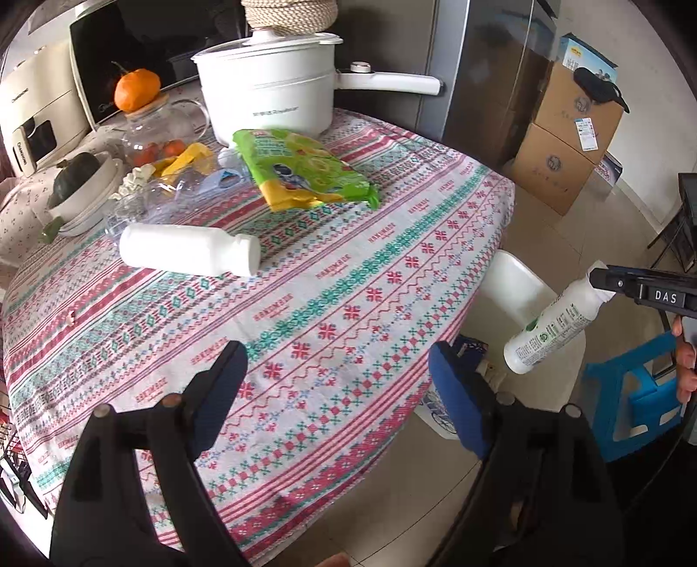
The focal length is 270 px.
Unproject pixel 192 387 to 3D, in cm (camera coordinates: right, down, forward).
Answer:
(-4.8, 3.8, 7.5)

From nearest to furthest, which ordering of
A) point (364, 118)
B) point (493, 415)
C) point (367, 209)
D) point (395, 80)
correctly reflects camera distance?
point (493, 415), point (367, 209), point (395, 80), point (364, 118)

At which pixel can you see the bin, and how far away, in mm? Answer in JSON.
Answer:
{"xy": [523, 288], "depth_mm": 342}

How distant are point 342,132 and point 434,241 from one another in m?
0.269

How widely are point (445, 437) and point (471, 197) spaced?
426mm

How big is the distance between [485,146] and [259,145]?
2.386ft

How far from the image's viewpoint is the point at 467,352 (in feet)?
1.317

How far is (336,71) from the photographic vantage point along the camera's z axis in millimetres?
364

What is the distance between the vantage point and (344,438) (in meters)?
0.172

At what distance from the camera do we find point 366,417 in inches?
7.16

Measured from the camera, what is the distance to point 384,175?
34.9 centimetres

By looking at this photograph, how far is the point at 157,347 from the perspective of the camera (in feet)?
0.661

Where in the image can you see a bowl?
(83, 192)

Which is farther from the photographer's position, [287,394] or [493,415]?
[287,394]

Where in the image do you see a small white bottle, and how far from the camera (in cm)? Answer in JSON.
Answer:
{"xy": [187, 251], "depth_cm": 22.3}

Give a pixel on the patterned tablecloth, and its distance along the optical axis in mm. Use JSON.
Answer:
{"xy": [305, 284], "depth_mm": 251}

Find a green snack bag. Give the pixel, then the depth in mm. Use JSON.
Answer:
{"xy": [301, 170], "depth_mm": 281}

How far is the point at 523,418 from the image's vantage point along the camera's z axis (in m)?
0.057

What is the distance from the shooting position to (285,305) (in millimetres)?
237

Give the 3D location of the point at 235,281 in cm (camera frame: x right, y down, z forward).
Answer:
(-10.0, 0.7, 25.0)

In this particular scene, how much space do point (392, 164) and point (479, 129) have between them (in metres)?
0.442

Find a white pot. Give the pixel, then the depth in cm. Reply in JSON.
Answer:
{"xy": [266, 92], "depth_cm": 29.0}

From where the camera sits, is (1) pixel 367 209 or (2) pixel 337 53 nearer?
(1) pixel 367 209
